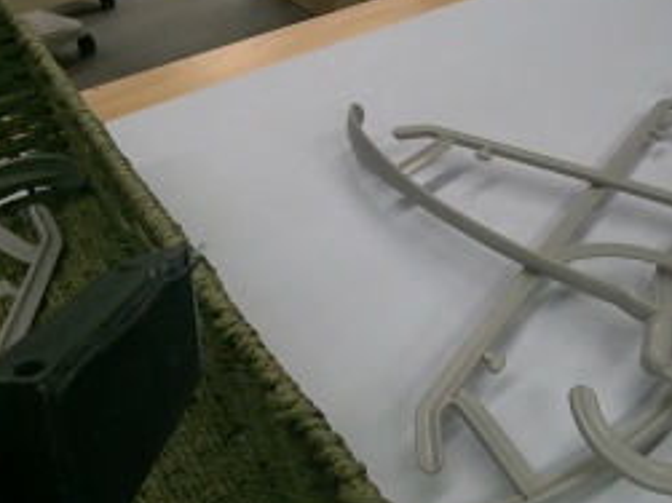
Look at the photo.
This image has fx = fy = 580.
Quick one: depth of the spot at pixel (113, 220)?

Approximately 312 millimeters.

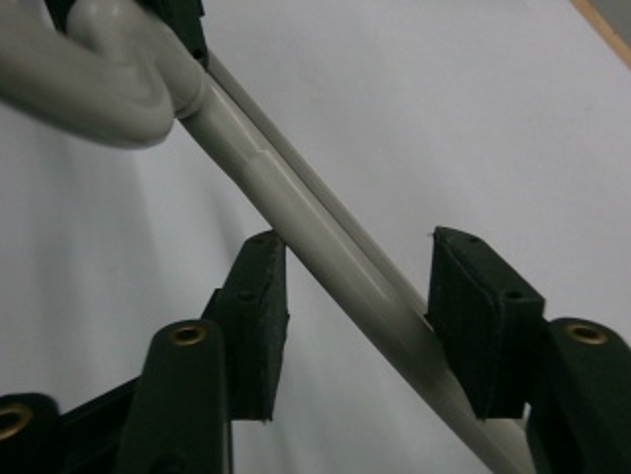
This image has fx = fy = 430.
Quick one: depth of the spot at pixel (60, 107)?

Approximately 49 millimeters.

